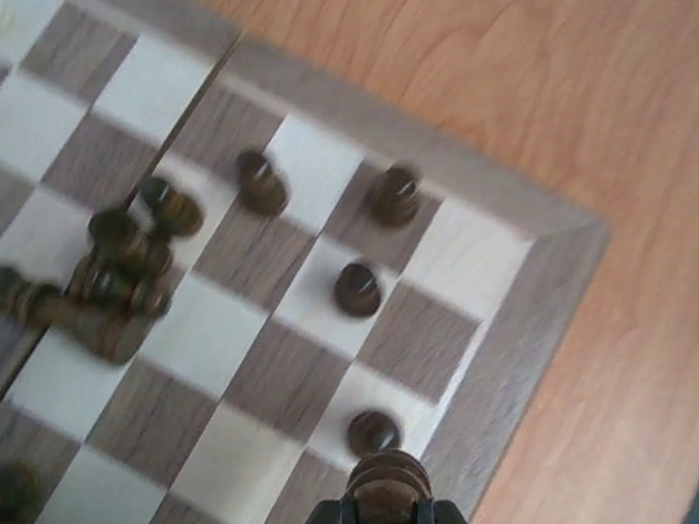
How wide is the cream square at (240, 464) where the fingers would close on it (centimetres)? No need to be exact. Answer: 3 centimetres
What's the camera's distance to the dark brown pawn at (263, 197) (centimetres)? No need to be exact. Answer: 18 centimetres
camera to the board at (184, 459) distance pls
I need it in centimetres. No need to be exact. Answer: 18 centimetres
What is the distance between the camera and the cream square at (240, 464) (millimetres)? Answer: 184 millimetres
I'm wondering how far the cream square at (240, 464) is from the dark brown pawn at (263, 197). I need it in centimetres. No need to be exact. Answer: 8 centimetres
